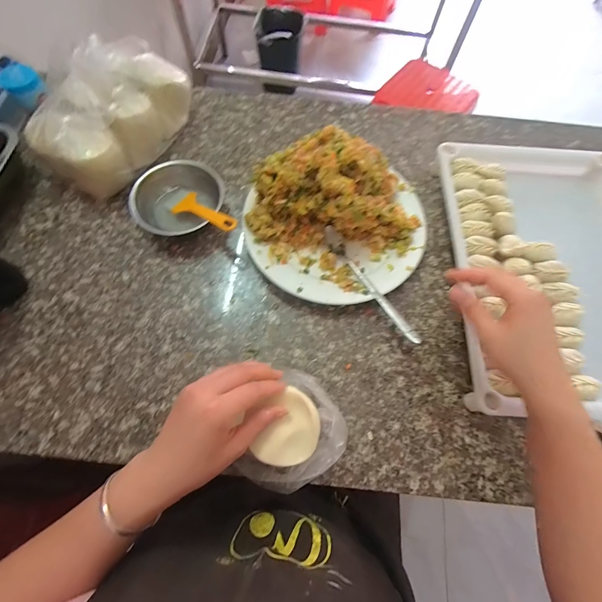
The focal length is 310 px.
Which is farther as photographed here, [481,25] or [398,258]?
[481,25]

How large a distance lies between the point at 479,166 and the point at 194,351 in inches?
18.26

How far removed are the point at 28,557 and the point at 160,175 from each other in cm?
42.3

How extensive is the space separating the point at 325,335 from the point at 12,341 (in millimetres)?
386

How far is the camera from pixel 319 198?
384mm

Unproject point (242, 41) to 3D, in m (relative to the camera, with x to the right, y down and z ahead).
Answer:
(-0.366, -1.633, 1.931)

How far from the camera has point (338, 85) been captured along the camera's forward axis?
4.447 ft

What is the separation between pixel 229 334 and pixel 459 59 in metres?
2.65

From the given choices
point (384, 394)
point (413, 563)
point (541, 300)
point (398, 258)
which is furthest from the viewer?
point (413, 563)

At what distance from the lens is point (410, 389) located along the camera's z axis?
14.54 inches

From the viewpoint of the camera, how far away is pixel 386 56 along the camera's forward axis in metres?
1.88

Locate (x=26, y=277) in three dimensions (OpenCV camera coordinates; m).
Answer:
(-0.359, -0.031, 0.401)

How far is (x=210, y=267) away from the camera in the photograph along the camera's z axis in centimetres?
42.4

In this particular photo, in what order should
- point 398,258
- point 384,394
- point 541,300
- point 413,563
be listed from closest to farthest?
point 541,300
point 384,394
point 398,258
point 413,563

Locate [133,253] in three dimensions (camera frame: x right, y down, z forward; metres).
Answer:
(-0.233, -0.066, 0.427)

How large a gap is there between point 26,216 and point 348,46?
6.667ft

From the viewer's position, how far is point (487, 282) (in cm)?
28.6

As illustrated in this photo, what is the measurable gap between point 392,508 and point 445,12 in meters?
1.92

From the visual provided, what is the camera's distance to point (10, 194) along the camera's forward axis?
436mm

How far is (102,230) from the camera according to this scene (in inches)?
17.17

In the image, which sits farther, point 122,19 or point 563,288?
point 122,19

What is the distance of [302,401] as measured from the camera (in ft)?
0.99

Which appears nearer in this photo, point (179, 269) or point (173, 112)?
point (179, 269)
